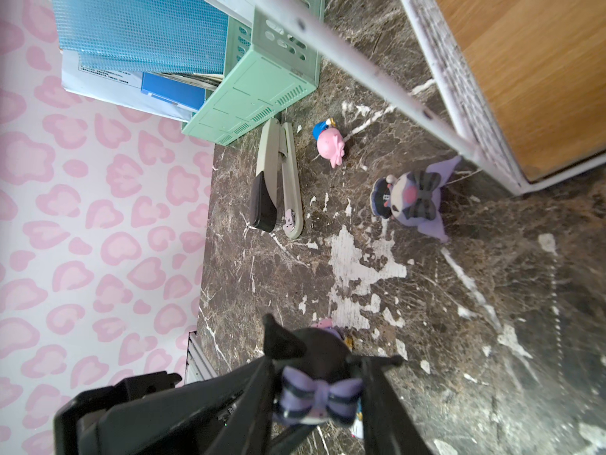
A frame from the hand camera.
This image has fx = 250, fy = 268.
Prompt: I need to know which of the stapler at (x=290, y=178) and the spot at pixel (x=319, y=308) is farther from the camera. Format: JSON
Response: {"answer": "stapler at (x=290, y=178)"}

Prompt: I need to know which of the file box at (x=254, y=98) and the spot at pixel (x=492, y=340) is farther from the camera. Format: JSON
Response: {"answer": "file box at (x=254, y=98)"}

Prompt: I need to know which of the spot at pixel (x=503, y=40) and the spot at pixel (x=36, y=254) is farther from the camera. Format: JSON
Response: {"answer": "spot at pixel (x=36, y=254)"}

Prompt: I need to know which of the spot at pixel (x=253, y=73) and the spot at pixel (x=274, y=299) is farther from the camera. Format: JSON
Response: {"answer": "spot at pixel (x=274, y=299)"}

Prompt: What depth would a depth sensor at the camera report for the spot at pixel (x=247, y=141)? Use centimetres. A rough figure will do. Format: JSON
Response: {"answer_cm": 48}

